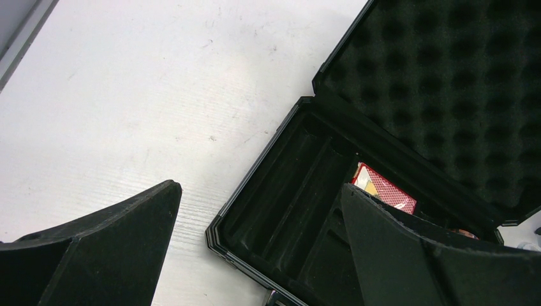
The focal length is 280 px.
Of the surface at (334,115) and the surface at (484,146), the surface at (334,115) is lower.
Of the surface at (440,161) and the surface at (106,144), the surface at (440,161) is higher.
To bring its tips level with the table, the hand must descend 17 cm.
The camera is 31 cm above the table.
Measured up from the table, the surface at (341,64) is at 8 cm.
